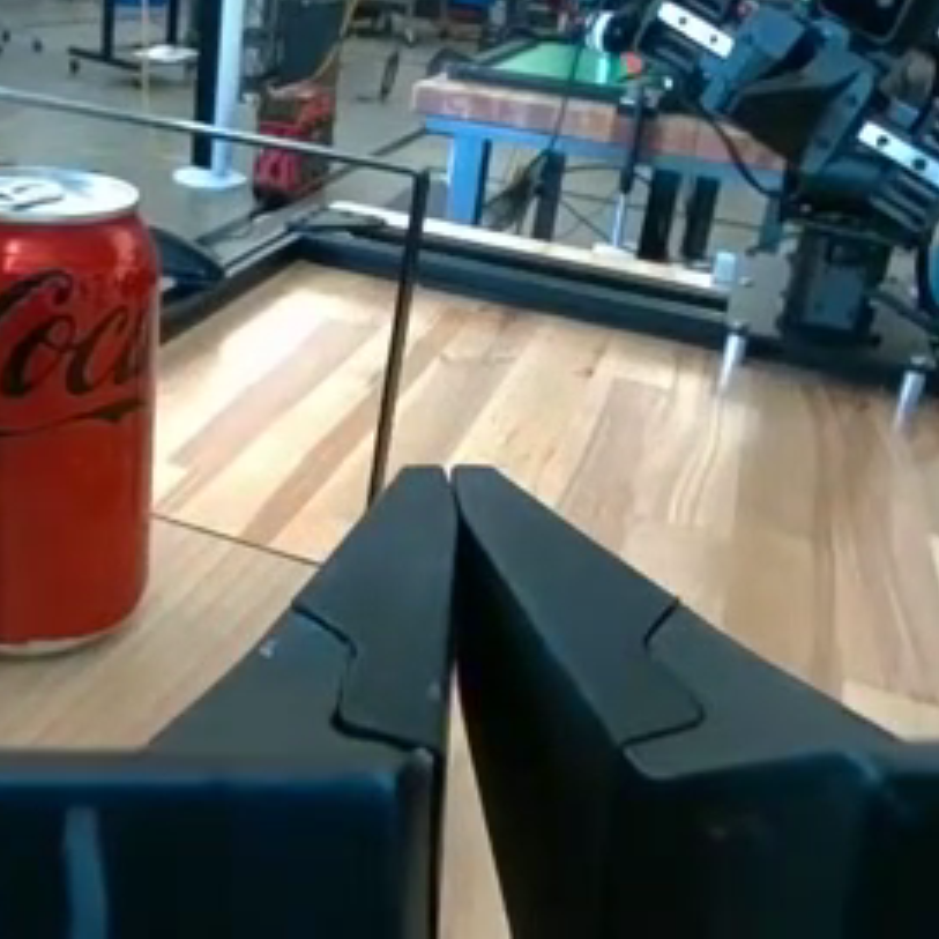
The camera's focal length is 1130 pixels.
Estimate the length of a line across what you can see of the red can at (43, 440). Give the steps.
Physical size: about 12.7 cm
Opposite edges: (43, 171), (43, 649)
Size in the image = 649 - 171 = 478 px
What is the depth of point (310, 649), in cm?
6.9
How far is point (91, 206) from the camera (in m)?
0.280
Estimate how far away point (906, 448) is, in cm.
61.9
